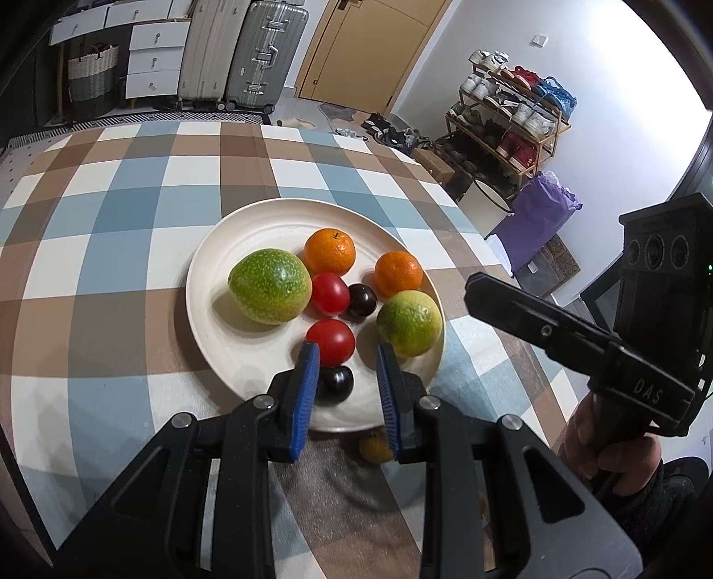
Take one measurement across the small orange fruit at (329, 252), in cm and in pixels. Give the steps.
Real size: about 4.6 cm
Edges: (304, 252), (355, 252)
Size in pixels = 355 - 304 = 51 px
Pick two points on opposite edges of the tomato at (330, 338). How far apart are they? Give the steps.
Real size: about 3.4 cm
Edges: (320, 320), (344, 362)
Size in pixels = sqrt((344 - 320)^2 + (362 - 320)^2) = 48 px
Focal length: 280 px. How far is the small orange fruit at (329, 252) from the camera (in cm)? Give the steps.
Depth = focal length * real size / size in pixels = 280 * 4.6 / 51 = 25.3 cm
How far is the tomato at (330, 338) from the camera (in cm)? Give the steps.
Depth = focal length * real size / size in pixels = 280 * 3.4 / 48 = 19.8 cm
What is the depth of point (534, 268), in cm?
141.6
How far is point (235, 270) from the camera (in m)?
0.174
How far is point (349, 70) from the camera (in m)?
2.145
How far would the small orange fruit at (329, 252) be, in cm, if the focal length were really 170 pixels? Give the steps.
Depth = focal length * real size / size in pixels = 170 * 4.6 / 51 = 15.3 cm
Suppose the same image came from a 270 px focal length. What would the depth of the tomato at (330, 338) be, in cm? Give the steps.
Depth = focal length * real size / size in pixels = 270 * 3.4 / 48 = 19.1 cm
